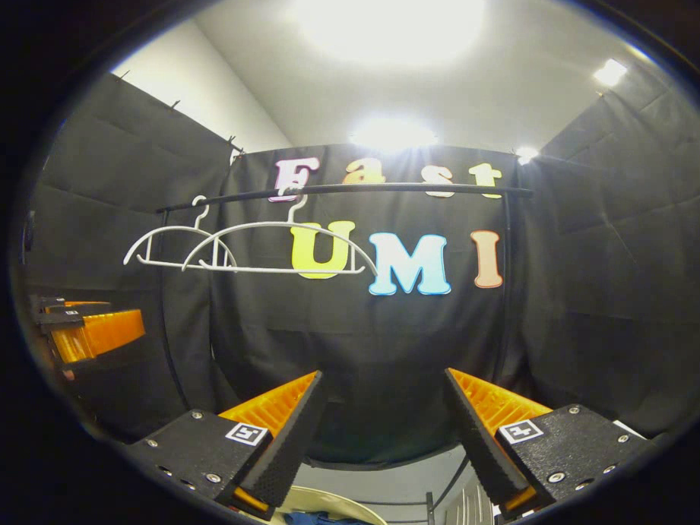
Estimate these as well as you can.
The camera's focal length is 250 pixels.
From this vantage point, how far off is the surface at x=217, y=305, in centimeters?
109.8
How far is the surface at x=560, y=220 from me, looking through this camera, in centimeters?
70.1
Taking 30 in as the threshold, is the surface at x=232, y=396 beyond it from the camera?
Yes.
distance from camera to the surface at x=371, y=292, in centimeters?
102.7
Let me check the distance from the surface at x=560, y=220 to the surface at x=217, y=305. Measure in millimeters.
1628
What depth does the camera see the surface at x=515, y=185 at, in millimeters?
1054
